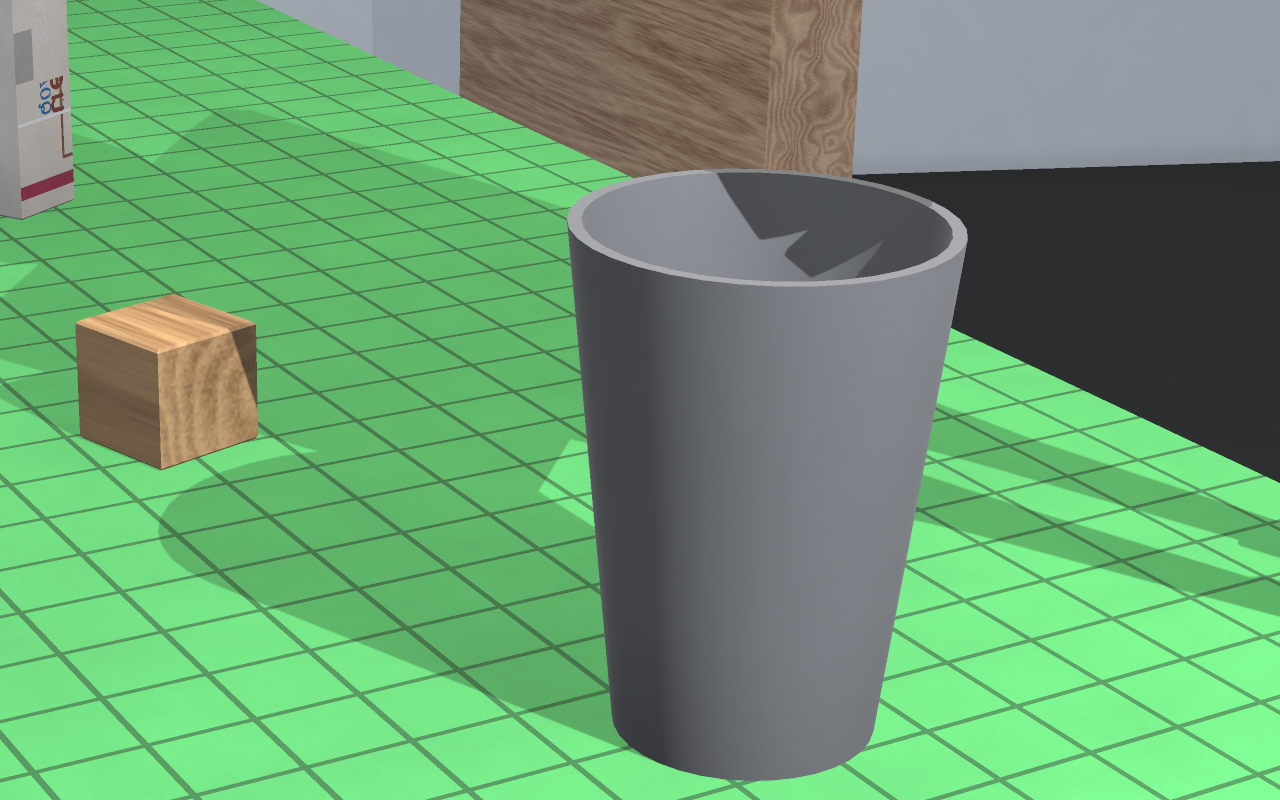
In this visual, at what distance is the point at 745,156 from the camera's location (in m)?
2.66

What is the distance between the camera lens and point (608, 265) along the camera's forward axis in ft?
1.79

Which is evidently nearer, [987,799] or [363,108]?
[987,799]

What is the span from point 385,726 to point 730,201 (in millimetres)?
136

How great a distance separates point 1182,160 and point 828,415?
3857 millimetres

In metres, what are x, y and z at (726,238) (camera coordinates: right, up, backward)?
(0.019, 0.035, -0.608)

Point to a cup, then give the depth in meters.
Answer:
[756, 451], 0.547 meters

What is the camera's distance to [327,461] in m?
0.74

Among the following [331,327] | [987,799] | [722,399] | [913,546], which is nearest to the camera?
[722,399]

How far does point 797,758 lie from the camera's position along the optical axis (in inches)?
22.90

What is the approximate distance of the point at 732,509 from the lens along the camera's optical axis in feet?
1.81

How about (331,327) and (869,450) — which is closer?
(869,450)

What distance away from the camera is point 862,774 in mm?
586

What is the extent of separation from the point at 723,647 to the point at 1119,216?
139.21 inches

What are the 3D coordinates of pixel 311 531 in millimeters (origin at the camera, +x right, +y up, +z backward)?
(-83, -33, -697)

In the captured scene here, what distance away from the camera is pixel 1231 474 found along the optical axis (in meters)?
0.75

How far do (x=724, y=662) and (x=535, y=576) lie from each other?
115 mm

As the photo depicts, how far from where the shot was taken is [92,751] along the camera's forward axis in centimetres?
58.5
